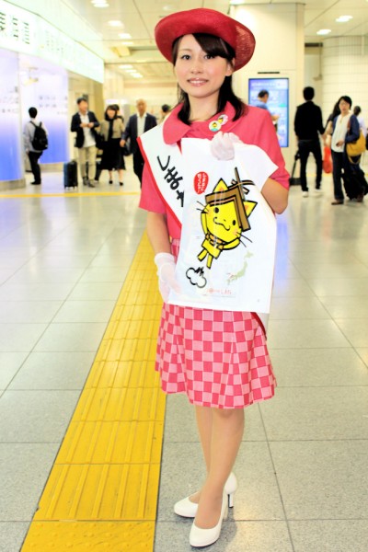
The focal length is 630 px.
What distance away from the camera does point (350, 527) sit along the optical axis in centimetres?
186

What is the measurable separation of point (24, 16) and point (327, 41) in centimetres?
871

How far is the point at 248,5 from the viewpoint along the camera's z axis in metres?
10.9

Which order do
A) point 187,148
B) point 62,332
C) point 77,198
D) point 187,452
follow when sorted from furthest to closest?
point 77,198 > point 62,332 > point 187,452 > point 187,148

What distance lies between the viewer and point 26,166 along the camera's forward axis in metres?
17.3

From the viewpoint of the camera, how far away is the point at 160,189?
67.8 inches

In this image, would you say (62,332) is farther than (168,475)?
Yes

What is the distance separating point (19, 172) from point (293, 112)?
535 cm

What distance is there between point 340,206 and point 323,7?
5191 mm

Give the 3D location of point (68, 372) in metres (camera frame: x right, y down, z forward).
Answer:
(-0.56, 0.47, 3.07)

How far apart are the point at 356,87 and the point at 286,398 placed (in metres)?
16.0

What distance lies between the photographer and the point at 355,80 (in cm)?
1711

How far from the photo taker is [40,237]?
6.82 meters

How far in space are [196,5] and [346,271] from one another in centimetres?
865

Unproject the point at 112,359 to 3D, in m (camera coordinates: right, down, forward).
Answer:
(-0.36, 0.42, 3.22)

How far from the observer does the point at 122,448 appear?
2336 millimetres

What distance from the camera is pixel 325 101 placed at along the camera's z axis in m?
17.5

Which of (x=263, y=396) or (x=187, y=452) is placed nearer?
(x=263, y=396)

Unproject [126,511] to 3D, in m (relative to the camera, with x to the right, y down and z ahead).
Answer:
(-0.18, 0.73, 1.95)

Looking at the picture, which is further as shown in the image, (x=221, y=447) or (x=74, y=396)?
(x=74, y=396)

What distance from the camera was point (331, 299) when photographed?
4.27 metres

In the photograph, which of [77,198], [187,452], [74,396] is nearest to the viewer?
[187,452]

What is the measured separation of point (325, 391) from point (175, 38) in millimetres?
1716
